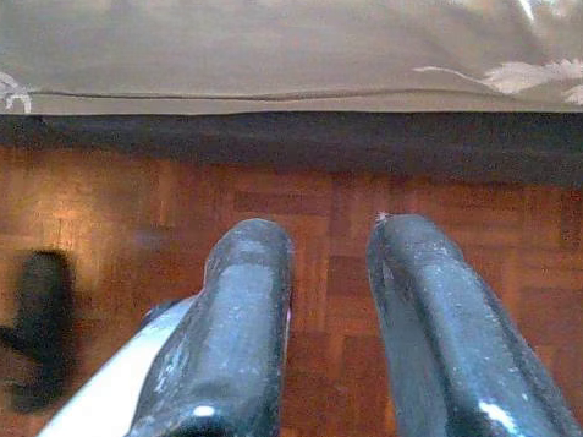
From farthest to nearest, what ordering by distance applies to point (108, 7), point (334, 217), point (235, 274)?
point (334, 217)
point (108, 7)
point (235, 274)

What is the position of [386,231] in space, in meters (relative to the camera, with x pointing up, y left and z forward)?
(-0.002, -0.018, 0.093)

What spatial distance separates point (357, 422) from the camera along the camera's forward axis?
70.3 cm

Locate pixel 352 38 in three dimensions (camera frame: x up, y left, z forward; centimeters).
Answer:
(10.6, -3.6, 28.5)

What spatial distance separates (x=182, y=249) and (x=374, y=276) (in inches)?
24.71

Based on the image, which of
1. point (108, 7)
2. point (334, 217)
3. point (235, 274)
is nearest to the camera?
point (235, 274)

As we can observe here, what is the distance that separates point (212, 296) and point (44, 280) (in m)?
0.700

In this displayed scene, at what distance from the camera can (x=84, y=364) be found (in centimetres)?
70.7

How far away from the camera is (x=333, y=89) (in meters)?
0.343

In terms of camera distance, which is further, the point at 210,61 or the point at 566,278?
the point at 566,278

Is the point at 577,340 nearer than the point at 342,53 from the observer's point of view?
No

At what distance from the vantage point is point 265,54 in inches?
12.00

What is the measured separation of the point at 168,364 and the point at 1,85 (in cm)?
37.3

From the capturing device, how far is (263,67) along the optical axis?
1.046 ft

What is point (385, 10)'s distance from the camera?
0.864ft

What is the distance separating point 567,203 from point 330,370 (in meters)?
0.422

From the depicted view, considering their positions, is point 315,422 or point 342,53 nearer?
point 342,53

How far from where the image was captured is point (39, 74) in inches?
13.29

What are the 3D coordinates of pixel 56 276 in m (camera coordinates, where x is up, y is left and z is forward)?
(-0.079, 0.327, 0.689)

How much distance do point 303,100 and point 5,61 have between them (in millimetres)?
201

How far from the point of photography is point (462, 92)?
0.336 m

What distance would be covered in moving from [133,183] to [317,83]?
1.422 ft

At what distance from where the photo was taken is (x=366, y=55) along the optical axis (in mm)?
300
